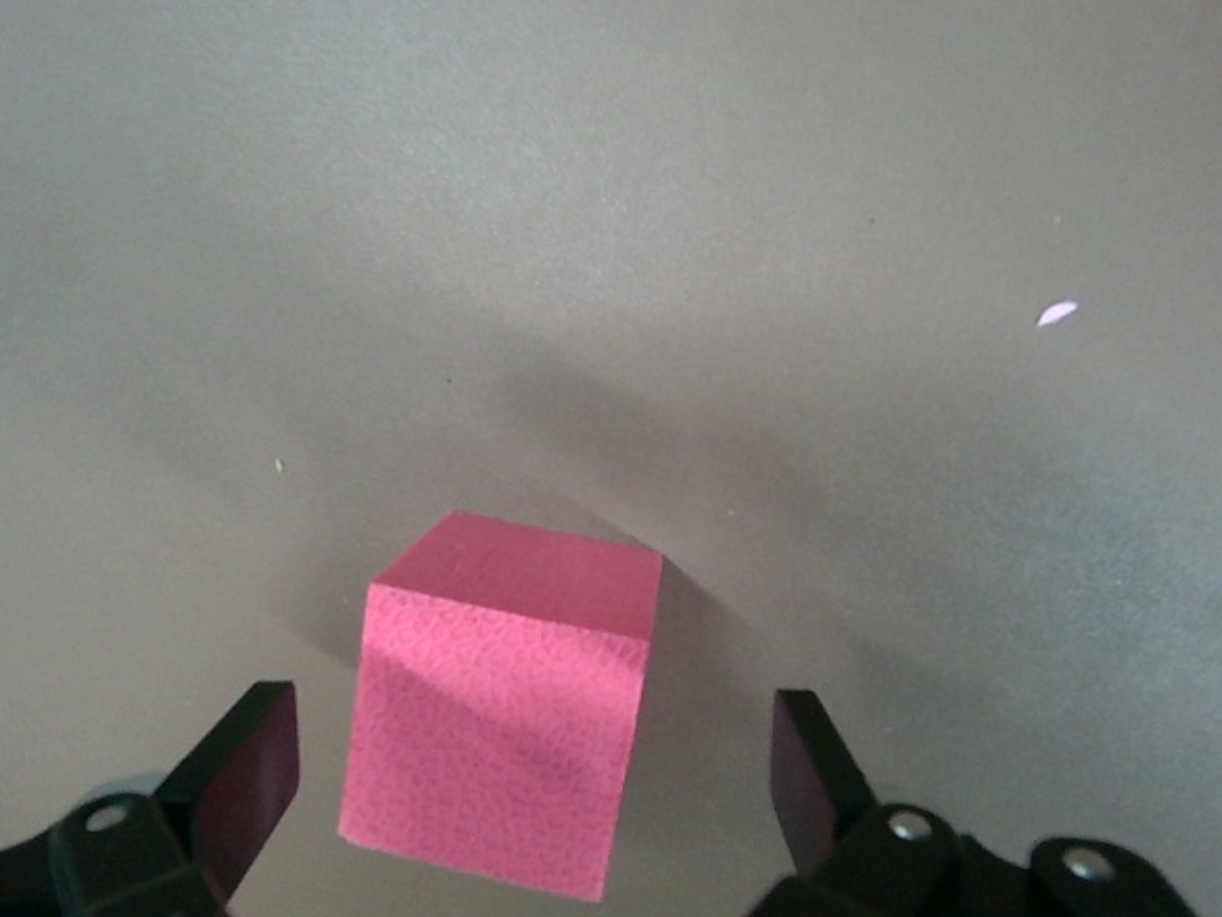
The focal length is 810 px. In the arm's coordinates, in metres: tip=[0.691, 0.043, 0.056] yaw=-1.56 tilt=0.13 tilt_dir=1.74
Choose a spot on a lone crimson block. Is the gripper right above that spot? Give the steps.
Lone crimson block: at (508, 717)
Where the gripper would land: (539, 723)
Offset right in the image ≈ -0.006 m
Offset up in the image ≈ 0.001 m
Image right, in the arm's axes = (cos(yaw), sin(yaw)) = (cos(-1.56), sin(-1.56)) = (0.011, -1.000)
Image up, in the arm's axes = (-sin(yaw), cos(yaw)) = (1.000, 0.011)
Move = offset right × image right + offset up × image up = -0.006 × (0.011, -1.000) + 0.001 × (1.000, 0.011) = (0.001, 0.006) m
Target = tip + move = (0.691, 0.043) + (0.001, 0.006) = (0.692, 0.049) m
Length of the move = √(0.001² + 0.006²) = 0.006 m
Lined up (within 0.02 m)? 0.006 < 0.02, so yes
